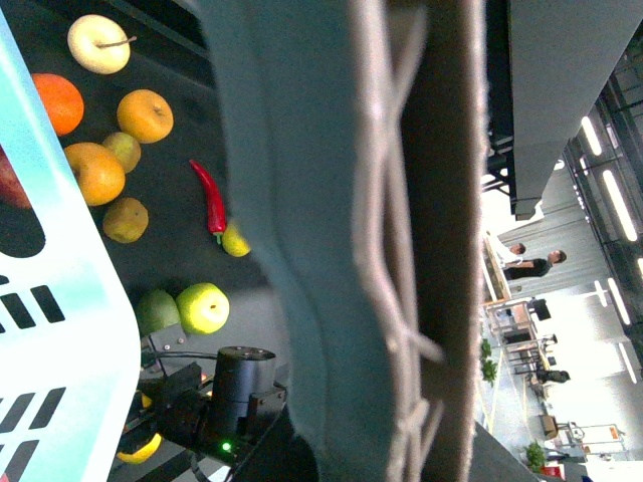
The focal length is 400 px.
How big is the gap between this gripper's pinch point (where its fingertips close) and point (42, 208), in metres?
0.185

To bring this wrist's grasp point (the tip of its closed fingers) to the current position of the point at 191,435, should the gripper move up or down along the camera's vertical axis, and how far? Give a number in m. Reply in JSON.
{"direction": "down", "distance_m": 0.138}

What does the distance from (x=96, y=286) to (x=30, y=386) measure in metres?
0.071

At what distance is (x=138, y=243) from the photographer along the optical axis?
0.579 meters

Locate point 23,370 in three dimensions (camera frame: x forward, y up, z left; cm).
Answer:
(23.2, -7.3, 17.4)

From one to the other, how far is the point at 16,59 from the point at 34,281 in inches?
4.46

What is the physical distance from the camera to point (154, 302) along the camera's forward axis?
535 mm

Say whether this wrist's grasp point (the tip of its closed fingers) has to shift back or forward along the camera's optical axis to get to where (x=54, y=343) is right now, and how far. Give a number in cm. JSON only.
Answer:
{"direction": "forward", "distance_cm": 12.7}

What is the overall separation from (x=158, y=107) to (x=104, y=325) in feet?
1.556

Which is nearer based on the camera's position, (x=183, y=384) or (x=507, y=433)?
(x=507, y=433)

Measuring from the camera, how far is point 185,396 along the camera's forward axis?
361 mm

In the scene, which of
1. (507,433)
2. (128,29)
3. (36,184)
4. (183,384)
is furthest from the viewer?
(128,29)

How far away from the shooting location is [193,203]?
0.697 meters

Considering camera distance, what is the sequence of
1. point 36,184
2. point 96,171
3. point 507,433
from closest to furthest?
point 507,433, point 36,184, point 96,171

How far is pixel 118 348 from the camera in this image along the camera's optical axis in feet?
0.722

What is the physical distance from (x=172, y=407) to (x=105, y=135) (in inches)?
16.57

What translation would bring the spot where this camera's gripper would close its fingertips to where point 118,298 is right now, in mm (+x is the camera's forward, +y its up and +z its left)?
(118, -8, 121)

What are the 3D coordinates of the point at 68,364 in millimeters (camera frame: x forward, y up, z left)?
(225, -68, 143)

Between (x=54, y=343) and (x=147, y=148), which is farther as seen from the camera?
(x=147, y=148)

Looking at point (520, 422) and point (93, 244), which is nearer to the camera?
point (520, 422)

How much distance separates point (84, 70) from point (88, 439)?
1.883 ft

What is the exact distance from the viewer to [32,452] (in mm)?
193

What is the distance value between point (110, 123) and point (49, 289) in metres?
0.455

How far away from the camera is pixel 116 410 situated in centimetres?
20.2

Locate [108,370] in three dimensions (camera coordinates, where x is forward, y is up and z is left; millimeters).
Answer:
(217, -68, 116)

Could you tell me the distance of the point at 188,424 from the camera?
1.143ft

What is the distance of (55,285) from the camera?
21.9cm
